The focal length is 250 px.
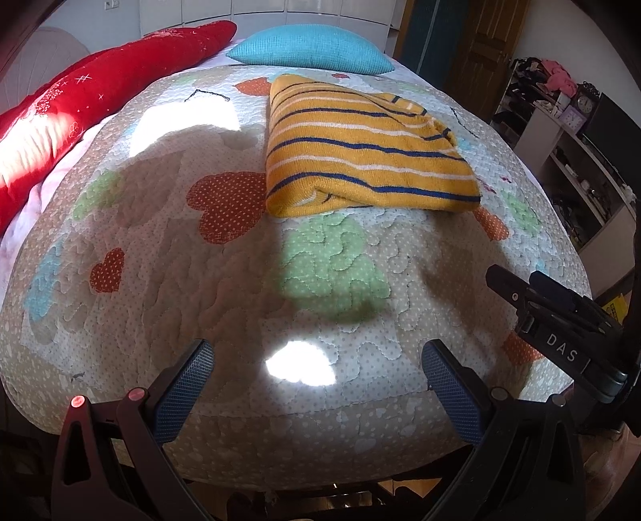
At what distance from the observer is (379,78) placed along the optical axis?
49.4 centimetres

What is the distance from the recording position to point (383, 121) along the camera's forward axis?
0.197m

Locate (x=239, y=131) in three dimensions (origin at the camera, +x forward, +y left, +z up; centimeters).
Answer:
(27.9, 10.5, 18.1)

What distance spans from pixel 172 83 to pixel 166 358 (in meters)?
0.631

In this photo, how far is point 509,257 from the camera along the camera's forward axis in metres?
0.211

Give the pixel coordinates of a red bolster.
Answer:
(80, 100)

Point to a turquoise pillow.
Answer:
[309,50]

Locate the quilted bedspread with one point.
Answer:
(160, 261)

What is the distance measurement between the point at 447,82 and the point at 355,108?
10.838ft

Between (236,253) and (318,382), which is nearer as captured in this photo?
(318,382)

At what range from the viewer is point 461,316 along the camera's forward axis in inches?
6.78

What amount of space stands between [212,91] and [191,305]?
46.0cm

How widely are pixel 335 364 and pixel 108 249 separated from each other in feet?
0.710

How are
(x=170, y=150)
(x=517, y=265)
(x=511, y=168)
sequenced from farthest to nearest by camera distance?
(x=511, y=168)
(x=170, y=150)
(x=517, y=265)

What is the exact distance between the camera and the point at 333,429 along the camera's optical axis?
12.9 cm

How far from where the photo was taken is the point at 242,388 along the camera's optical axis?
0.429 ft

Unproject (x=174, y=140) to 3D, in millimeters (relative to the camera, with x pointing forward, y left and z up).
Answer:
(264, 199, 175)

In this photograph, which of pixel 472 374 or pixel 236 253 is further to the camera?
pixel 236 253

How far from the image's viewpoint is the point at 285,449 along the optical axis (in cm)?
12.2

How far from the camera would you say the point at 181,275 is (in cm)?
16.1
